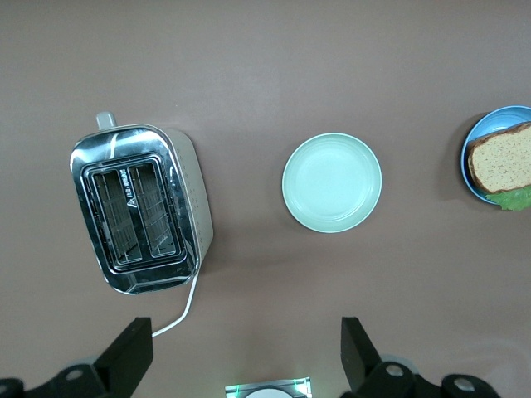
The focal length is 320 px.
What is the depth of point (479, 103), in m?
0.638
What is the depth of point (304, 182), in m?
0.647
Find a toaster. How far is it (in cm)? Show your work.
Pixel: (137, 176)
Edges: (124, 125), (165, 288)
Size in the image = √((165 - 124)² + (288 - 125)²) = 168 px
True size ≈ 24.6 cm
Depth = focal length × true size / size in the image = 320 × 24.6 / 168 = 46.9 cm
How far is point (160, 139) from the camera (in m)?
0.447
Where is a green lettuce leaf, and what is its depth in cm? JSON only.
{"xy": [517, 199], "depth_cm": 64.9}
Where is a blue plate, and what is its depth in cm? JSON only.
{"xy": [504, 118], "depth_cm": 64.0}
